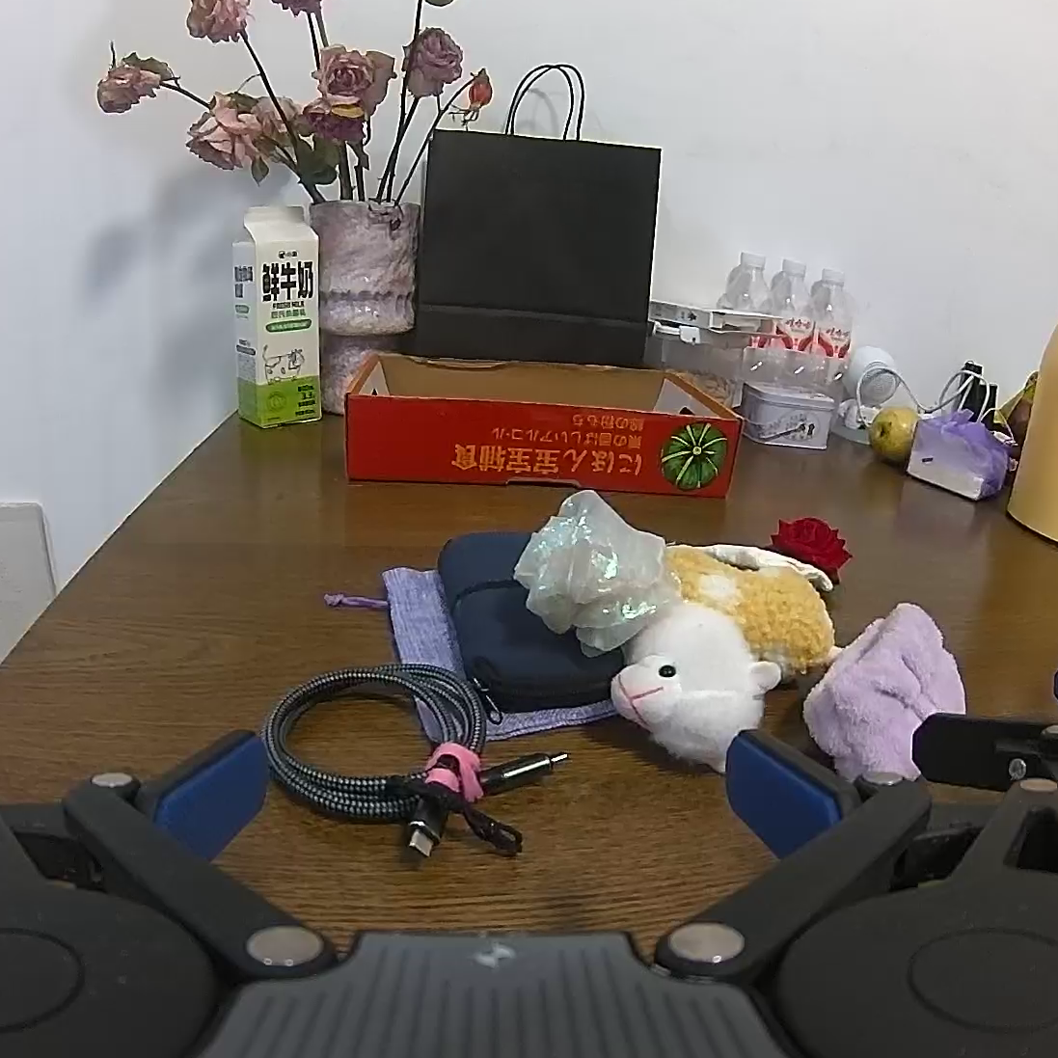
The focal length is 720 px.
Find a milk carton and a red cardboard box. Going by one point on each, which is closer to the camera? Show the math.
Milk carton: pixel (273, 257), depth ≈ 64.1 cm
Red cardboard box: pixel (493, 422), depth ≈ 54.6 cm
Comparison: 54.6 < 64.1
Answer: red cardboard box
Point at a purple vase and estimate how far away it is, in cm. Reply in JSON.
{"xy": [365, 240], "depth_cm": 67.7}
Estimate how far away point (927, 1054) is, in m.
0.039
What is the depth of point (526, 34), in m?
0.693
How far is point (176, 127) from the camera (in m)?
0.704
